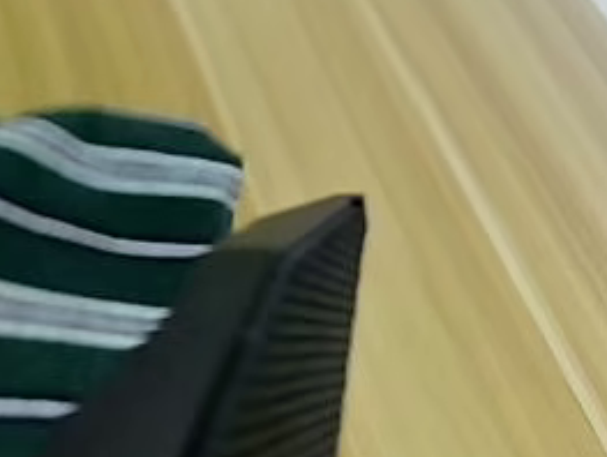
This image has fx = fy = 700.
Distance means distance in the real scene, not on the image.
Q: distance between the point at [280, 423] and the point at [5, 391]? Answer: 5.3 inches
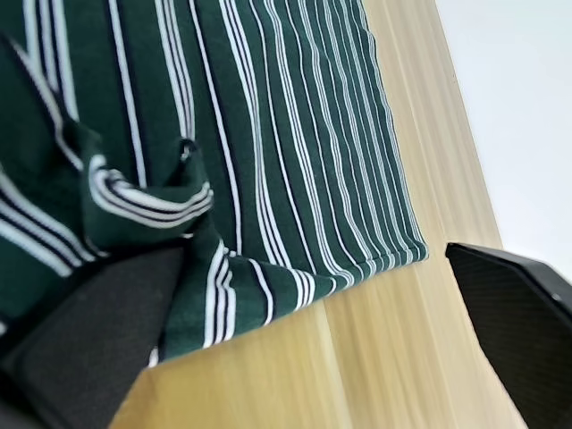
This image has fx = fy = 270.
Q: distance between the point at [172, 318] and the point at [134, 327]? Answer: 1.4 inches
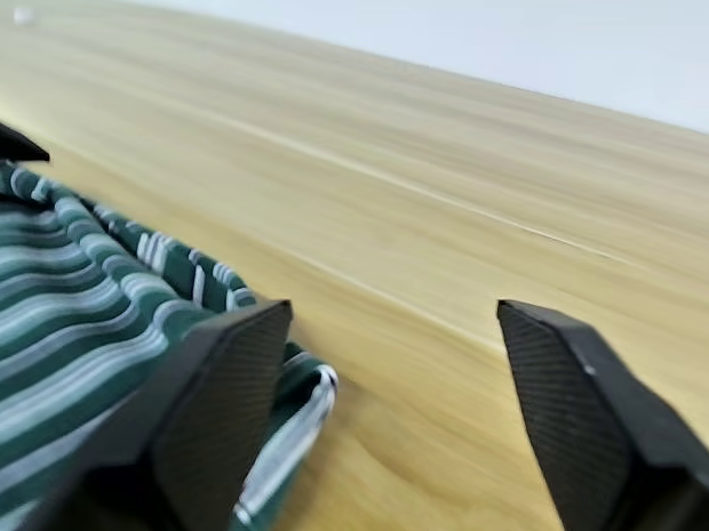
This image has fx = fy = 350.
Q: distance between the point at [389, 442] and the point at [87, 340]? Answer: 5.6 inches
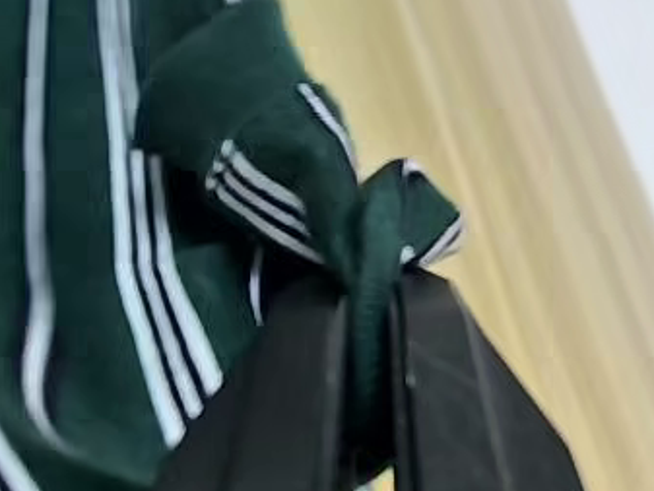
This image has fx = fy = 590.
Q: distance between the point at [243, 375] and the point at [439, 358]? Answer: 0.9 inches
